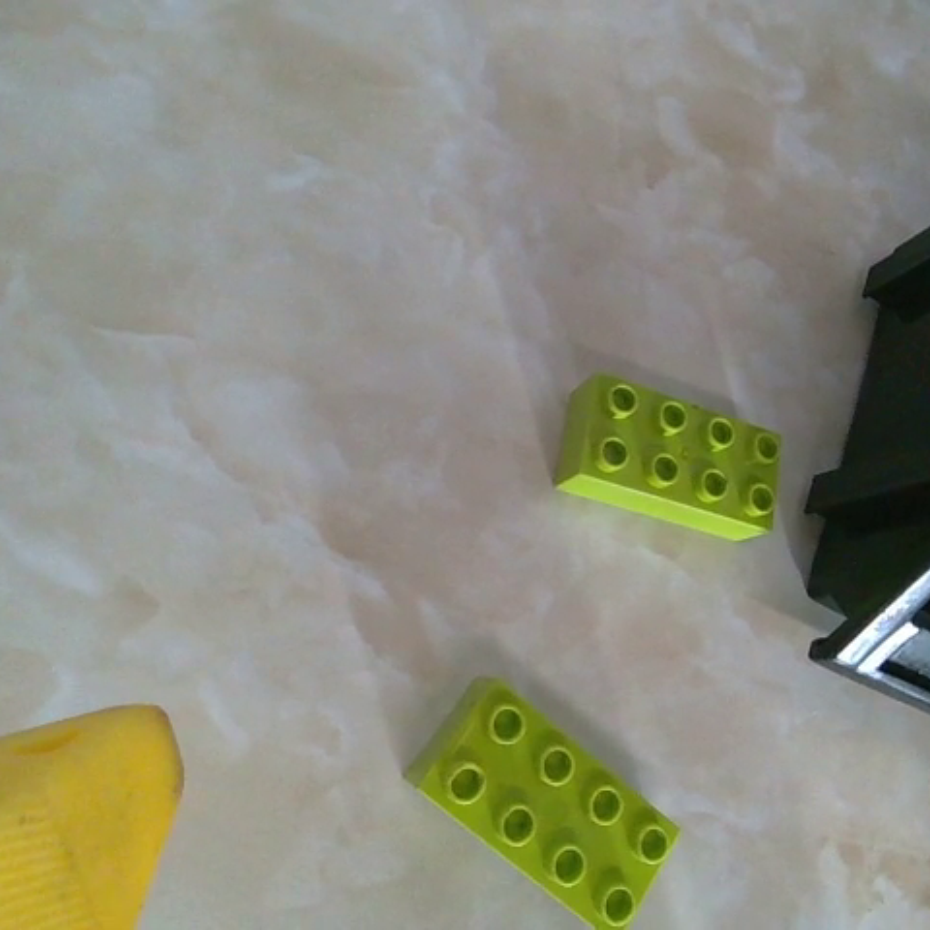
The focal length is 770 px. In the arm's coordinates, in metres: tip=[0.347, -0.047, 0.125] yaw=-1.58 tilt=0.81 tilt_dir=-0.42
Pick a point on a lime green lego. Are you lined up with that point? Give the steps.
Lime green lego: at (496, 766)
Where the gripper would land, going straight down: (381, 714)
Error right in the image ≈ 0.025 m
Error up in the image ≈ -0.012 m
Image right, in the arm's axes = (cos(yaw), sin(yaw)) = (cos(-1.58), sin(-1.58)) = (-0.009, -1.000)
Image up, in the arm's axes = (-sin(yaw), cos(yaw)) = (1.000, -0.009)
Move = error right × image right + error up × image up = 0.025 × (-0.009, -1.000) + (-0.012) × (1.000, -0.009) = (-0.012, -0.025) m
Target = tip + move = (0.347, -0.047) + (-0.012, -0.025) = (0.335, -0.072) m
Distance to move = √((-0.012)² + (-0.025)²) = 0.028 m
Lined up (within 0.02 m)? 0.028 ≥ 0.02, so no
